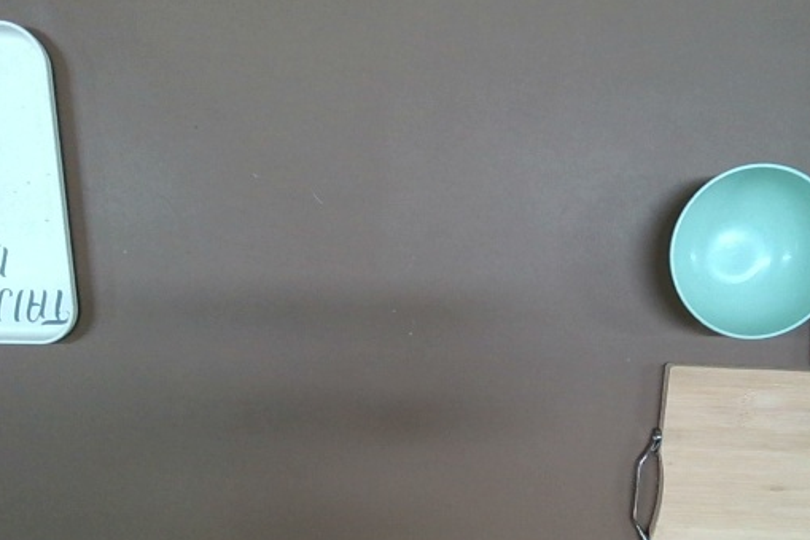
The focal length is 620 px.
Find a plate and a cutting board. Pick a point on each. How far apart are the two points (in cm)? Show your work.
Plate: at (29, 285), depth ≈ 54.1 cm
Cutting board: at (788, 518), depth ≈ 54.7 cm
Gap across the image ≈ 70.7 cm
Depth gap = 54.7 - 54.1 = 0.6 cm
Total distance = √(gap across the image² + depth gap²) = √(70.7² + 0.6²) = 70.7 cm
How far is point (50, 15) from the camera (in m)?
0.504
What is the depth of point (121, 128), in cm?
51.8
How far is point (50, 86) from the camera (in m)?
0.509
